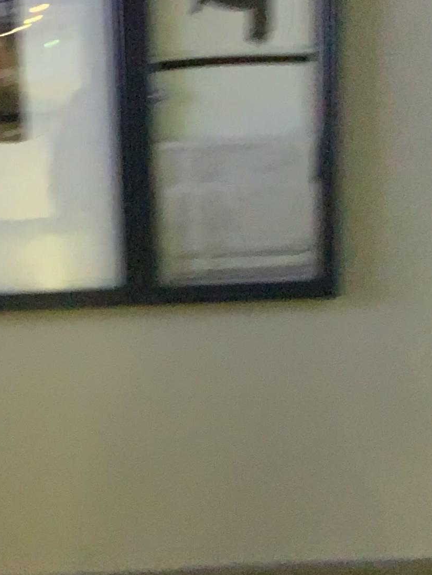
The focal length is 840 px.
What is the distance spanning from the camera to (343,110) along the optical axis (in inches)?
86.3

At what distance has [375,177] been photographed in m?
2.25

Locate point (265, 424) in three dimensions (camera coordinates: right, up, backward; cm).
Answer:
(14, -38, -242)

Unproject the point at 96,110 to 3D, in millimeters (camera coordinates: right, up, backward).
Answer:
(-316, 466, -2155)

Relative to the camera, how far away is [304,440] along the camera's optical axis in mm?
2437

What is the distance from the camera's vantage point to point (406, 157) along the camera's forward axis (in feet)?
7.35

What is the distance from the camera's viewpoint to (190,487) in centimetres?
245

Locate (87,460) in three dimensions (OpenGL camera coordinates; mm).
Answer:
(-363, -485, -2411)

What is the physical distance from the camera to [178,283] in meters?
2.27

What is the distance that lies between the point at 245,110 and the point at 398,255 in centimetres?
58

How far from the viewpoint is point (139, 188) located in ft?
7.08

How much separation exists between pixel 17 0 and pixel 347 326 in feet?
4.09

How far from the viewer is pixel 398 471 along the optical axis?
248 cm

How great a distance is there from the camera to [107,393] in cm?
236
